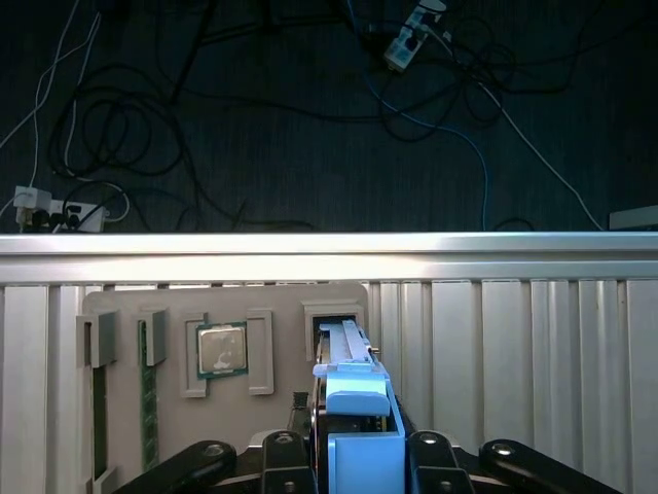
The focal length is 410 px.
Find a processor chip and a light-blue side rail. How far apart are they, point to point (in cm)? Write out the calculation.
Processor chip: pixel (221, 350), depth ≈ 28.6 cm
Light-blue side rail: pixel (362, 437), depth ≈ 11.0 cm
Difference in the image plane ≈ 8.7 cm
Depth difference = 28.6 − 11.0 = 17.6 cm
Total distance = √(difference in the image plane² + depth difference²) = √(8.7² + 17.6²) = 19.6 cm
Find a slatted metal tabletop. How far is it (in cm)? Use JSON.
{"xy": [514, 360], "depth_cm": 31.3}
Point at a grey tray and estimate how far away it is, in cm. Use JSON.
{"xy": [278, 309], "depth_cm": 29.6}
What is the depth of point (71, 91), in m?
1.115
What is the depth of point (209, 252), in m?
0.304
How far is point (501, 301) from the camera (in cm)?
31.5
